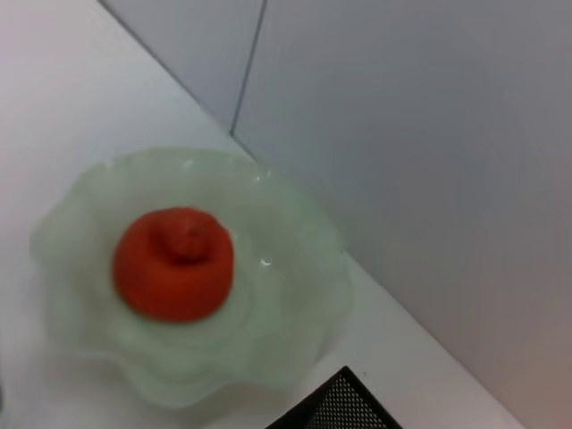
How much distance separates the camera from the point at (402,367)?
0.422 m
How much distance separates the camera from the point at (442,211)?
0.393 m
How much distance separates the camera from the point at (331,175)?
0.466 m
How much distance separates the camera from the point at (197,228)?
0.372 m
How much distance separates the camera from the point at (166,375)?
0.360 m
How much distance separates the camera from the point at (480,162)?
0.356 m
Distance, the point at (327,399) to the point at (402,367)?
0.132 m
